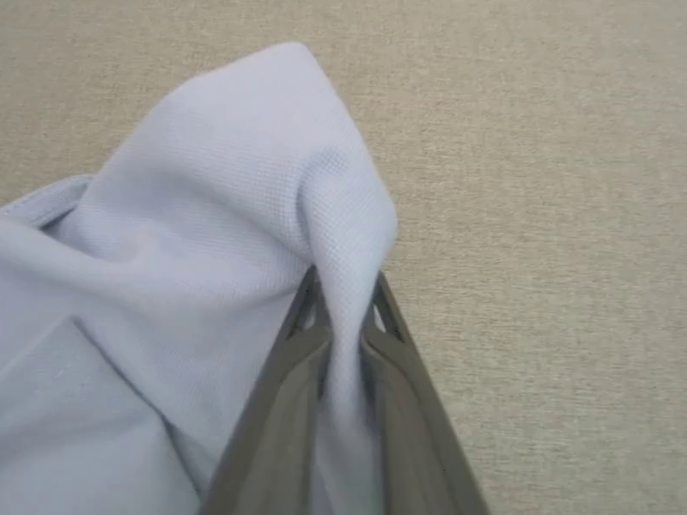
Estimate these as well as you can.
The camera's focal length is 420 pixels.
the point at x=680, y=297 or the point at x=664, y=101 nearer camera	The point at x=680, y=297.
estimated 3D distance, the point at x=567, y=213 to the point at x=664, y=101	10.4cm.
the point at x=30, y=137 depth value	21.0cm.
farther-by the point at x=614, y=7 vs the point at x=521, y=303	7.2cm.
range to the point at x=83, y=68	22.7cm.
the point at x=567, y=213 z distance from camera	20.9cm.
